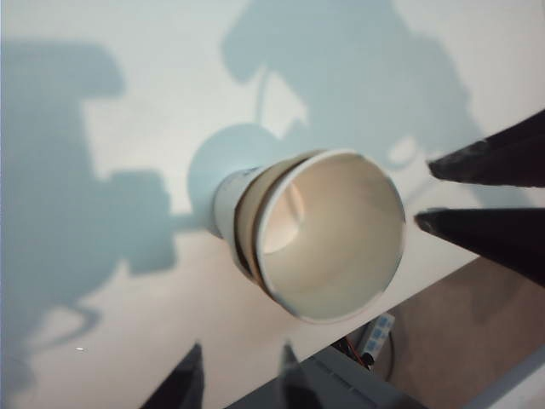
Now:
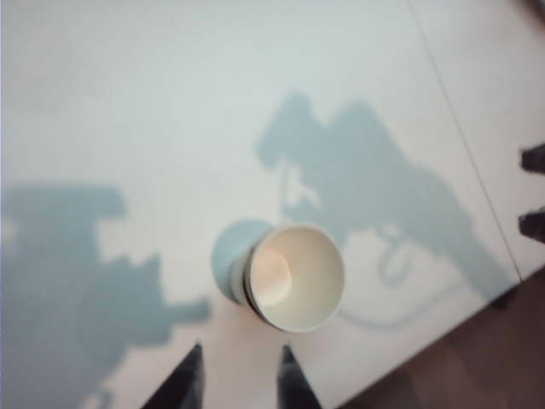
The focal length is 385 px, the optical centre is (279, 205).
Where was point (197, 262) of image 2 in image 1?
[187, 164]
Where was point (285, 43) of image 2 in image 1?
out of view
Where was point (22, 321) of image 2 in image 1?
out of view
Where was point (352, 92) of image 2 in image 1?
out of view
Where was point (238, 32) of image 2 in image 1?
out of view
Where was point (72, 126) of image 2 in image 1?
out of view
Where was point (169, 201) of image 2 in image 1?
[145, 72]
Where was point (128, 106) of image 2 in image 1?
out of view
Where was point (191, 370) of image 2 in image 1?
on the gripper
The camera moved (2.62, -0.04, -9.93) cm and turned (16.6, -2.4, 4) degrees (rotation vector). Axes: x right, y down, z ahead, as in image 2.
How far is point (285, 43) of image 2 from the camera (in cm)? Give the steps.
Match in image 1: out of view, so can't triangulate
Depth ~ 42.4 cm
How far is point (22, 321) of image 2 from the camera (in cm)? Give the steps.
Match in image 1: out of view, so can't triangulate
Depth ~ 30.0 cm
